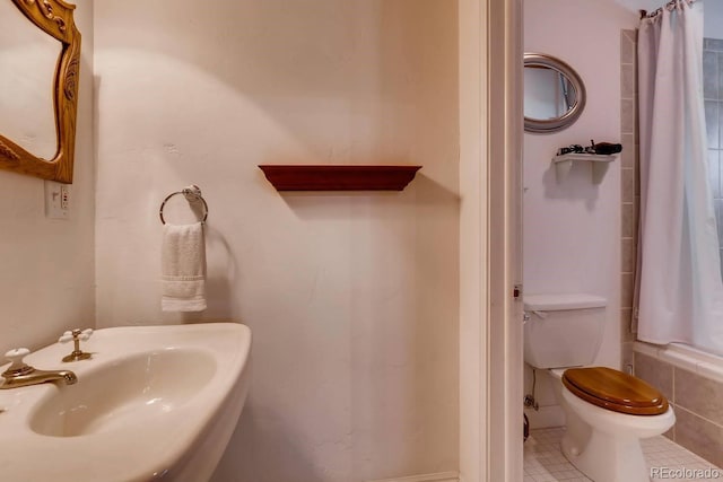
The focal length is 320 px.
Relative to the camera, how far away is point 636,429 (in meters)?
1.17

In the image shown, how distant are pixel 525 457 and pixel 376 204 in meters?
1.39

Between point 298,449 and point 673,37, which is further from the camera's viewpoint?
point 673,37

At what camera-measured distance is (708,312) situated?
1.59m

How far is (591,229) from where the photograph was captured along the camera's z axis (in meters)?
1.72

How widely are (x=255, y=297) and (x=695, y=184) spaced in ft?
7.06

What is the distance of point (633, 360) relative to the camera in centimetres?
176

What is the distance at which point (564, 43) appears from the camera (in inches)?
66.0

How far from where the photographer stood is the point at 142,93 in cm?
106

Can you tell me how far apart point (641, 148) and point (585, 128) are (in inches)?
13.6

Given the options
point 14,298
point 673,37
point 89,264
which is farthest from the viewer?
point 673,37

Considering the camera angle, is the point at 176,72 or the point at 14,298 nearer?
the point at 14,298

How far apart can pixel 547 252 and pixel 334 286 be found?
3.95 feet

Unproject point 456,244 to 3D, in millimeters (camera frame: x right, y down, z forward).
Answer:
(363, 13, 1208)

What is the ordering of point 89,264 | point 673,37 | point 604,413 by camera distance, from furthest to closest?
point 673,37 > point 604,413 > point 89,264

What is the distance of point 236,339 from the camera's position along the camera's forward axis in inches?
35.9

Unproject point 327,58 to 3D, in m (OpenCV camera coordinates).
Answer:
(-0.12, -0.66, 1.14)

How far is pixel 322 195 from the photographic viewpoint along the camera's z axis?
1143 millimetres

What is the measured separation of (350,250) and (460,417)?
29.9 inches

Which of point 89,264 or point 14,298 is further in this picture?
point 89,264

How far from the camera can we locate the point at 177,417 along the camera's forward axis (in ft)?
1.56

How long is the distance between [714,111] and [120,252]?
3090 millimetres

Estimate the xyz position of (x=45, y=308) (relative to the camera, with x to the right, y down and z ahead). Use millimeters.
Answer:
(-847, 182, 853)
